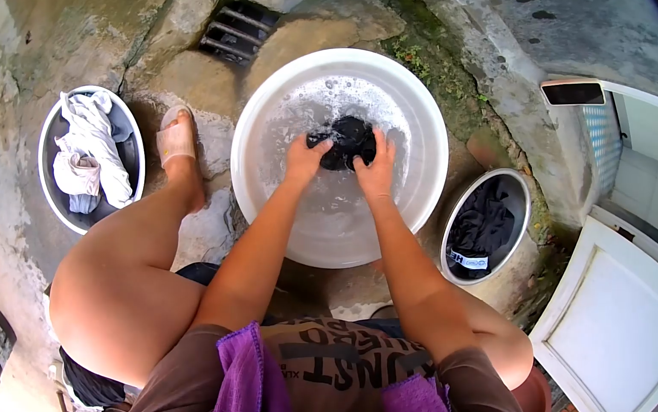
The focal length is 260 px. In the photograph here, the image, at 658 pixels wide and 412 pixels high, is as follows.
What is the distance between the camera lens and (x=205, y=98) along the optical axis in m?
0.526

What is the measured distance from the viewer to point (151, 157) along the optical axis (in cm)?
52.5

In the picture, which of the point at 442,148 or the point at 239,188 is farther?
the point at 442,148

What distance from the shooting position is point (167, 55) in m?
0.478

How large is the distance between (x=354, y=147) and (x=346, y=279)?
40.5 centimetres

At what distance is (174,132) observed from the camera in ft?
1.611

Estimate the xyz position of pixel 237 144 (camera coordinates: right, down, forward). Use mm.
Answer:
(-144, -99, 392)

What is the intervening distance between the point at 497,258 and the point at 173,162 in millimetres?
989

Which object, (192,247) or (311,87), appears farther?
(192,247)

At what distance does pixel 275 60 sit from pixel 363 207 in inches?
15.31

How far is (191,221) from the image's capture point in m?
0.591

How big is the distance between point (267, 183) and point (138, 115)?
15.43 inches

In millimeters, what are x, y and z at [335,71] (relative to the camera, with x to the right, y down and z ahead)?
(14, -250, 444)

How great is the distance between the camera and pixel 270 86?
37.0cm

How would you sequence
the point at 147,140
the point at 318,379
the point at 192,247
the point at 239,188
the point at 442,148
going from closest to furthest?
the point at 318,379 < the point at 239,188 < the point at 442,148 < the point at 147,140 < the point at 192,247

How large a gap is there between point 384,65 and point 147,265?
0.442m

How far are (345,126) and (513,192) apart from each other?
1.951ft

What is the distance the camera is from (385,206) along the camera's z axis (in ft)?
1.570

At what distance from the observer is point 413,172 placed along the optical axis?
0.547 meters

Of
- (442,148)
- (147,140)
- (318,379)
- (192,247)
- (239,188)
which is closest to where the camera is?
(318,379)

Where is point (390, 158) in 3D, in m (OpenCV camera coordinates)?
(0.121, -0.094, 0.507)

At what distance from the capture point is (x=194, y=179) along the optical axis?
51.3cm
